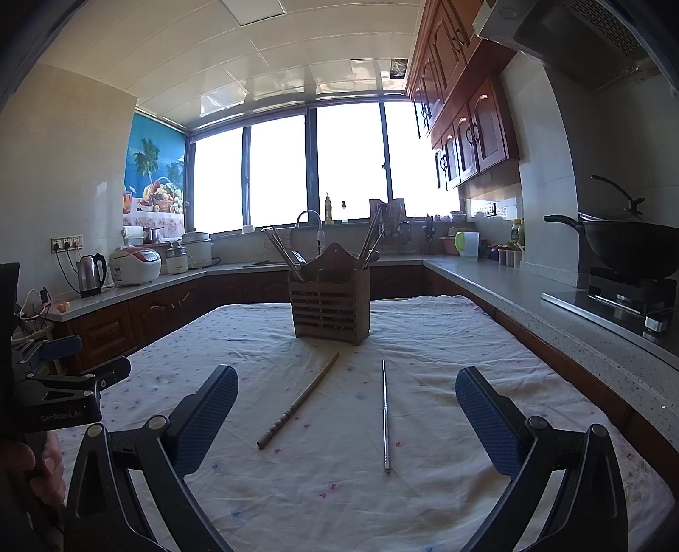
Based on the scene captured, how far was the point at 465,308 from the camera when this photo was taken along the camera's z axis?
63.8cm

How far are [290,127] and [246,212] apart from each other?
930 millimetres

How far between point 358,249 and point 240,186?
131.8cm

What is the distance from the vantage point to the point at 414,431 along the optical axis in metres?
0.234

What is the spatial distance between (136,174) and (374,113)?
216.2 centimetres

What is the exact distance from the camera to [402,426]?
0.805ft

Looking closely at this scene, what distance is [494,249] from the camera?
1.311 metres

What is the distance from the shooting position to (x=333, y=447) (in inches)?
8.73

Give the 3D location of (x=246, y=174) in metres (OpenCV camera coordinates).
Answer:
(-0.947, -1.121, 2.202)

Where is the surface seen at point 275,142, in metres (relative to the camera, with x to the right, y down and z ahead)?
(-0.666, -1.421, 2.138)

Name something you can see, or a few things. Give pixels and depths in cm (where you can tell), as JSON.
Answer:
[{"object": "metal chopstick", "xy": [385, 414], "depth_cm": 26.6}, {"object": "desk", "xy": [446, 510]}, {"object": "wooden chopstick", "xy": [297, 404], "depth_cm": 29.3}]

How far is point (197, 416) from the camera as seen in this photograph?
70 mm

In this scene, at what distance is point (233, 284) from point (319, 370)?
1438 millimetres

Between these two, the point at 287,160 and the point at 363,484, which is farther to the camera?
the point at 287,160

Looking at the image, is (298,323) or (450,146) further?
(450,146)

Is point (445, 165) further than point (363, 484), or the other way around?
point (445, 165)

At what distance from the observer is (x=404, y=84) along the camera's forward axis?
1700 millimetres

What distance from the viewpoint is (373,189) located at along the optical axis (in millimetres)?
2135
